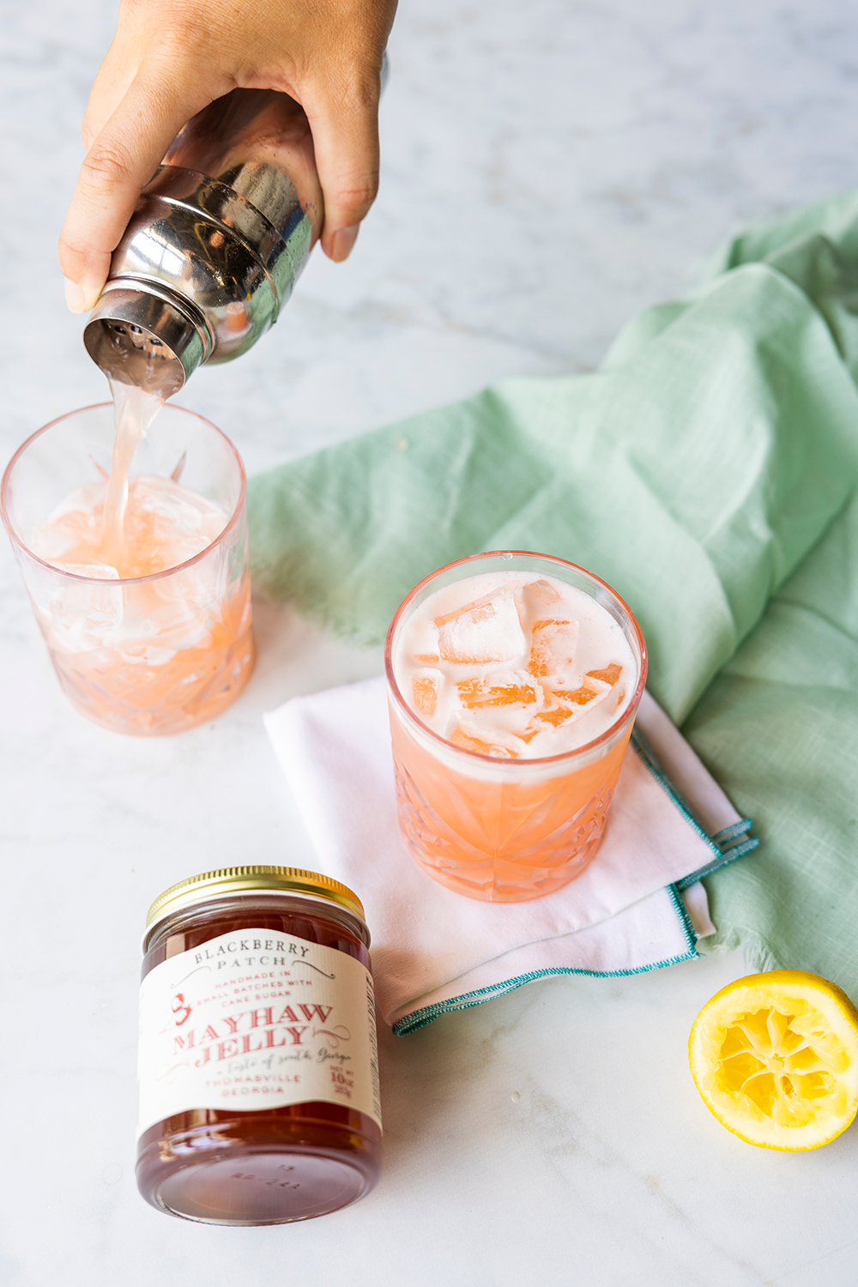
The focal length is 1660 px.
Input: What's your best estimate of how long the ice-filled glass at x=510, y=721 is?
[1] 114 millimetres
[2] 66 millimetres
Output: 1
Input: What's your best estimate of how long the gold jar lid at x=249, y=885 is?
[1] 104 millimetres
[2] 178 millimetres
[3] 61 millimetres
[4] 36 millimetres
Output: 3
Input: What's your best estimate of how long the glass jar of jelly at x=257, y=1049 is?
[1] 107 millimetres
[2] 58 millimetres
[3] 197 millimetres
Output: 1
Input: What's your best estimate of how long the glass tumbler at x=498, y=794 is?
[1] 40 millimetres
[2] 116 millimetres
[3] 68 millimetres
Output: 2
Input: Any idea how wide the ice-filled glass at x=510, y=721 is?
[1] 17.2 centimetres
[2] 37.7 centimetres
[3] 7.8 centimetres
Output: 3
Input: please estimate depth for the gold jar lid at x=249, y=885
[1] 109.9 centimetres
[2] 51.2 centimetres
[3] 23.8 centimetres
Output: 2
